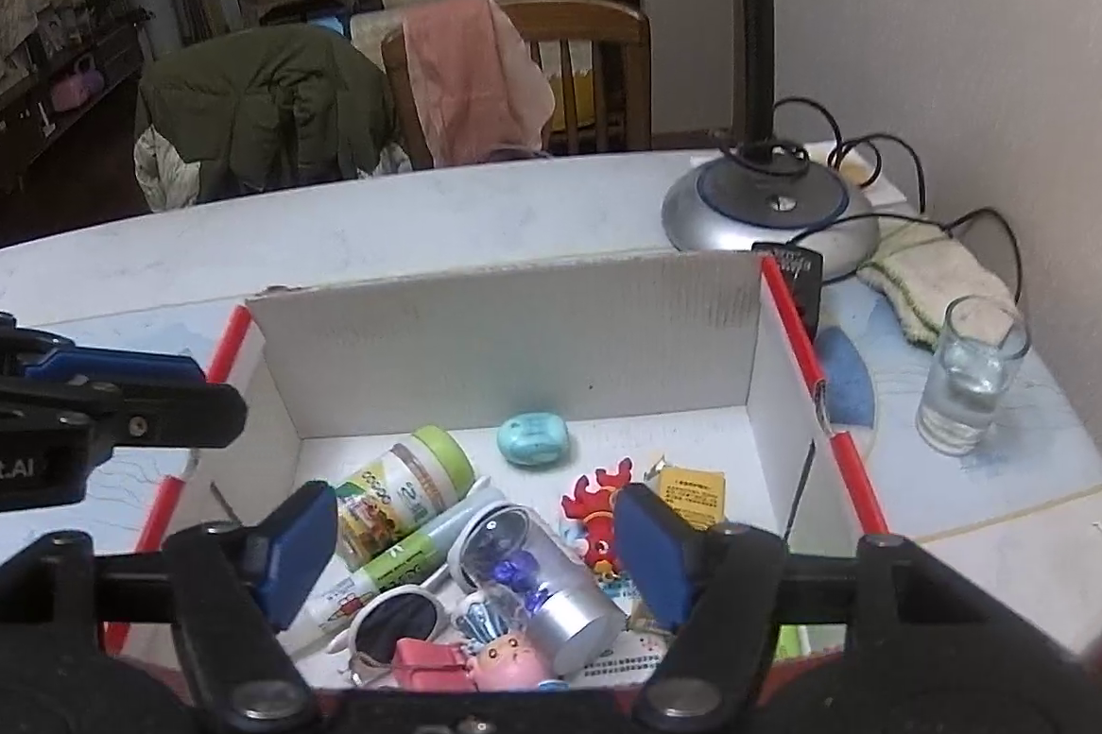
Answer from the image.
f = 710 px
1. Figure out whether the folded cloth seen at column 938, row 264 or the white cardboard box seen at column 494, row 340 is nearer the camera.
That would be the white cardboard box.
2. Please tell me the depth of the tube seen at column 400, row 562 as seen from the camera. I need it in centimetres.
32.0 cm, roughly.
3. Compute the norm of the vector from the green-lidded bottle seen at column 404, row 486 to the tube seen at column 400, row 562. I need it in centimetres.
3.7 cm or so.
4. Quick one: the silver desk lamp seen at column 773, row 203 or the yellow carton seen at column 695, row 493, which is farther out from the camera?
That would be the silver desk lamp.
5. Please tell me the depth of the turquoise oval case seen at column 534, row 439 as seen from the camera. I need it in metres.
The turquoise oval case seen at column 534, row 439 sits about 0.376 m away.
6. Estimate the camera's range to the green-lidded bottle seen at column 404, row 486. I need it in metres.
The green-lidded bottle seen at column 404, row 486 sits about 0.335 m away.
